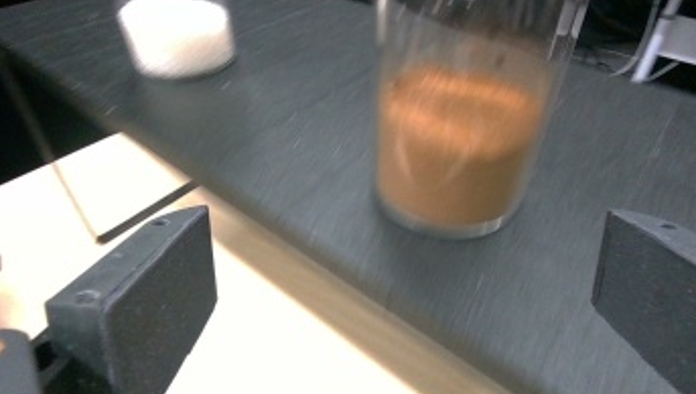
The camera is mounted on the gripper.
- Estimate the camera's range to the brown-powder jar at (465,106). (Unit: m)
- 0.185m.
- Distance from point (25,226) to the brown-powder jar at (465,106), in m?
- 0.511m.
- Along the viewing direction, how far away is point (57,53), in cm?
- 35.3cm.
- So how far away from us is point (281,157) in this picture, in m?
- 0.257m.
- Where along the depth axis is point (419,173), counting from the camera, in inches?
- 8.1in.
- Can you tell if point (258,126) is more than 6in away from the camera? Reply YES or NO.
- YES.
